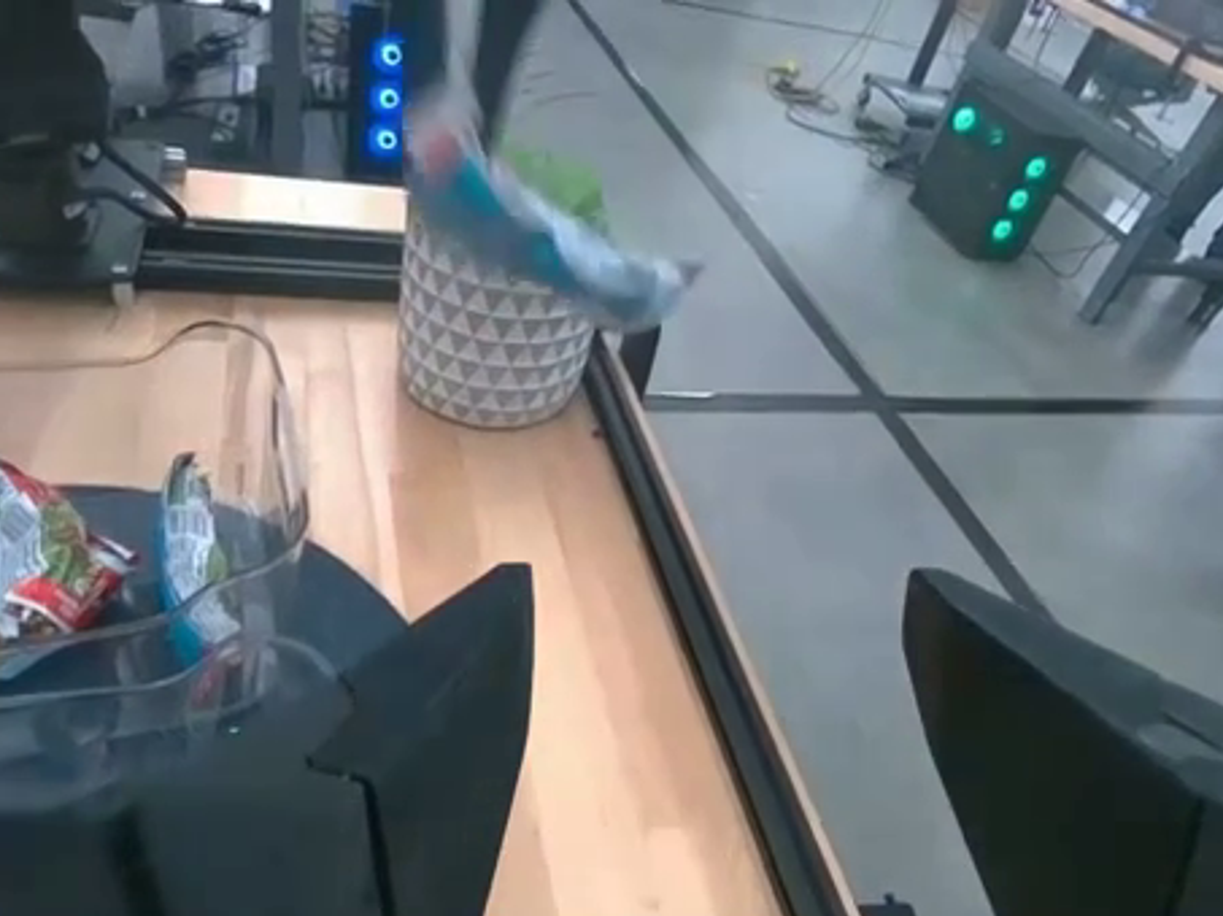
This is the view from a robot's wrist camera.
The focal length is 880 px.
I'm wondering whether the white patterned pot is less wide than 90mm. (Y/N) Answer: N
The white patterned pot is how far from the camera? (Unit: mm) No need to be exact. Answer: Approx. 534mm
